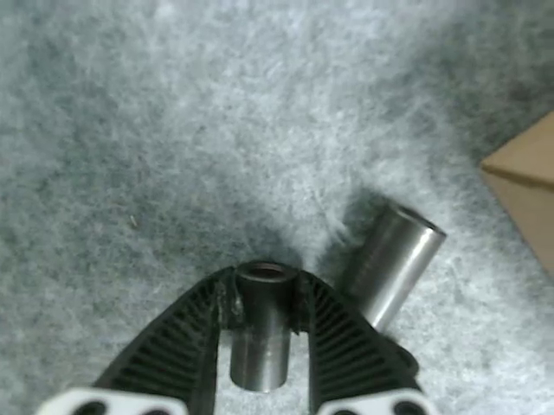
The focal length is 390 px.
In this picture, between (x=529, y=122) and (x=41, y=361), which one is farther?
(x=41, y=361)

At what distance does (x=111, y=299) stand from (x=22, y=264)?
0.031 meters

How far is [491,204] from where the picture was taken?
0.112m

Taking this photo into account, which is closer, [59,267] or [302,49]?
[302,49]

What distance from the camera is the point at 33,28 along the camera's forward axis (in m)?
0.110

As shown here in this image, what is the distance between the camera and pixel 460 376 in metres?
0.125

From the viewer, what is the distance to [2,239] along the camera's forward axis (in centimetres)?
12.6

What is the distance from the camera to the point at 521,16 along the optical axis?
0.100 meters

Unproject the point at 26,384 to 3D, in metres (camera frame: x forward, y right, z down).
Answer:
(0.139, -0.093, 0.063)

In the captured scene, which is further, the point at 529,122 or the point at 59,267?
the point at 59,267

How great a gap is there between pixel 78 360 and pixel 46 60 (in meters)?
0.098

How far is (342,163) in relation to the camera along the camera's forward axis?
0.112 meters

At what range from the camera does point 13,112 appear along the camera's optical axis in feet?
0.381

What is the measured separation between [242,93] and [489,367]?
0.370 feet

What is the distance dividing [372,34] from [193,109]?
0.175ft

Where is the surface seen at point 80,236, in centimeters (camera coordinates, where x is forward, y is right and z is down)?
(12.4, -6.5, 0.9)

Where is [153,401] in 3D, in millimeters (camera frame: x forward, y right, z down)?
(71, -24, 35)

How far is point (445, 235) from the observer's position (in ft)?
0.351

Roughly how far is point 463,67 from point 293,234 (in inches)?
2.58

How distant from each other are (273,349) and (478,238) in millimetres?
67

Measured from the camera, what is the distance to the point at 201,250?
12.2cm
